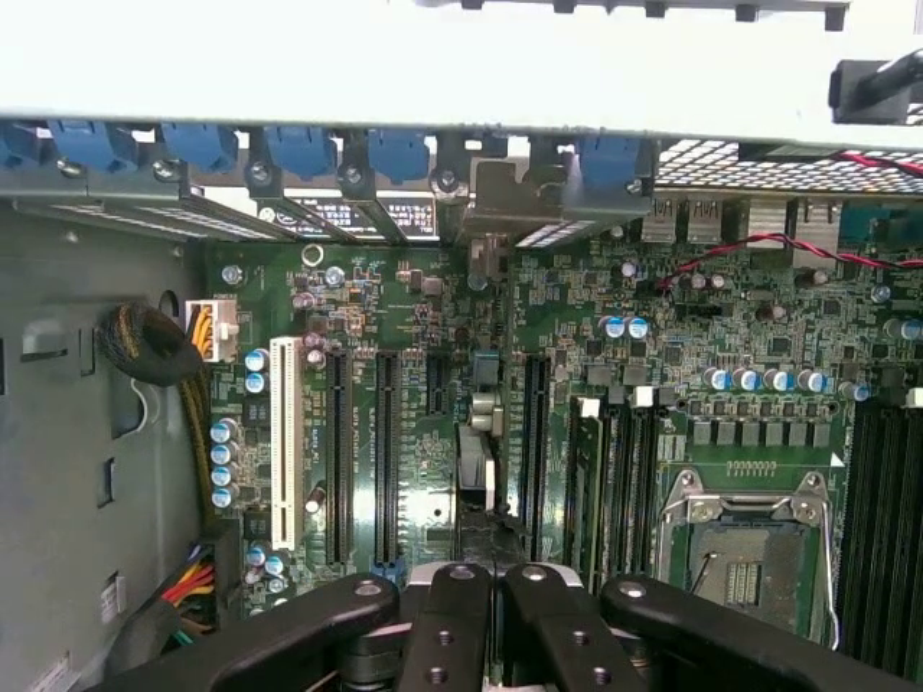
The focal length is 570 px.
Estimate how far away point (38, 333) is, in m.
0.147
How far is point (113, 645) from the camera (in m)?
0.182
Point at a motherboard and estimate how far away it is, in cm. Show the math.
Pixel: (655, 414)
Endpoints: (212, 412), (852, 445)
Apparent span = sqrt((852 - 212)^2 + (445 - 412)^2) = 641 px
Actual span ≈ 27.4 cm
Depth = focal length * actual span / apparent span = 570 * 27.4 / 641 = 24.4 cm
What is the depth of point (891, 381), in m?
0.238
